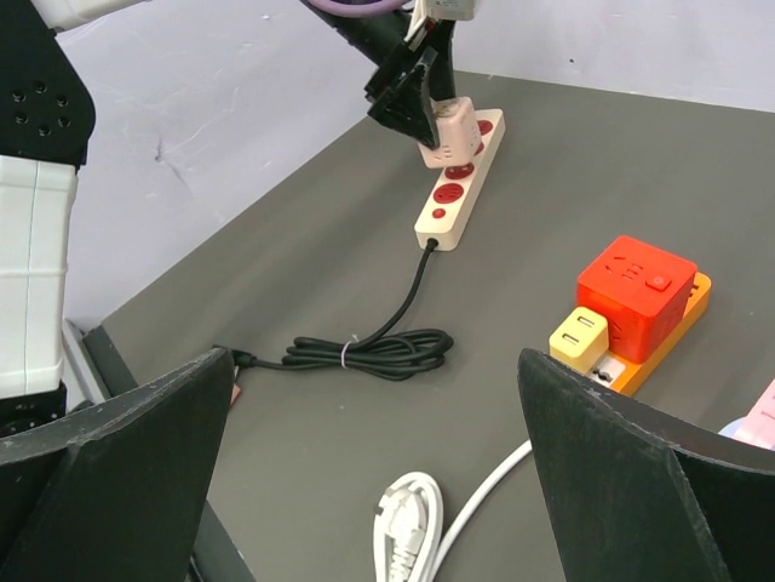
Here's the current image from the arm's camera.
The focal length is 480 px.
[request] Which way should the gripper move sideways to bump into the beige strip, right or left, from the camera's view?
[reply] right
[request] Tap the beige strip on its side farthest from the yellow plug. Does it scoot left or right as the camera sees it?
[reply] right
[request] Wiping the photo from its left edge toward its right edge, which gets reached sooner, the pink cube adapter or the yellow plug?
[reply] the pink cube adapter
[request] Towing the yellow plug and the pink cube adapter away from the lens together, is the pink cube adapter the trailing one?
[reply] no
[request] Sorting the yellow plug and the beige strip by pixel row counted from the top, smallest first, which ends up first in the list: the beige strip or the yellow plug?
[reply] the beige strip
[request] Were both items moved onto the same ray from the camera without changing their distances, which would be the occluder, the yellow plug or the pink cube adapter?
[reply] the yellow plug
